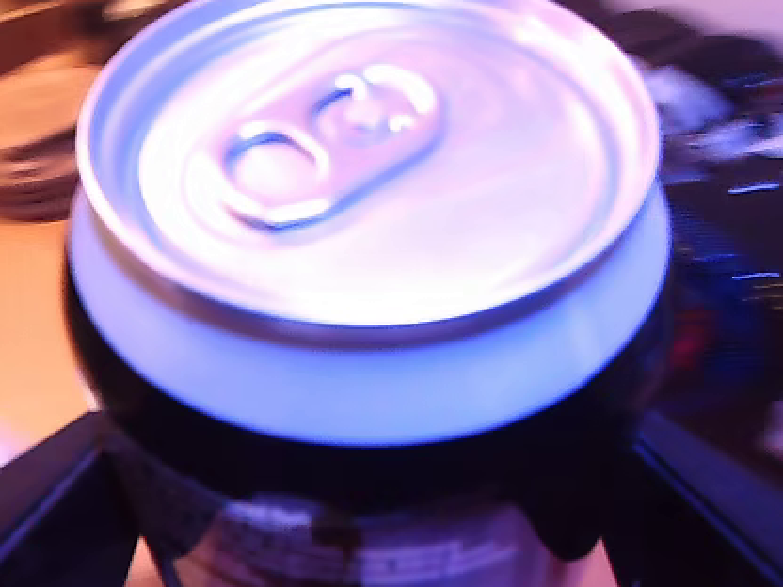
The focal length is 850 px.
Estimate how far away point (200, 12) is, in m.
0.101
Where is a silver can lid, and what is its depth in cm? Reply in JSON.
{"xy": [352, 145], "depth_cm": 8.8}
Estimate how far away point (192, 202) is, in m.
0.084
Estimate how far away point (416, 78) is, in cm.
9.5
